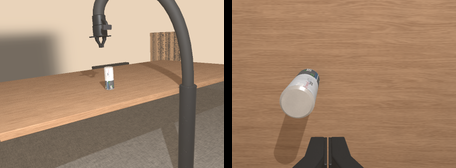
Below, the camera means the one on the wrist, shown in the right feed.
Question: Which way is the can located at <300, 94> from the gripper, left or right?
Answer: Left.

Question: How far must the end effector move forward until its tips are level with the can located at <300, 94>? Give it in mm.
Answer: 114 mm.

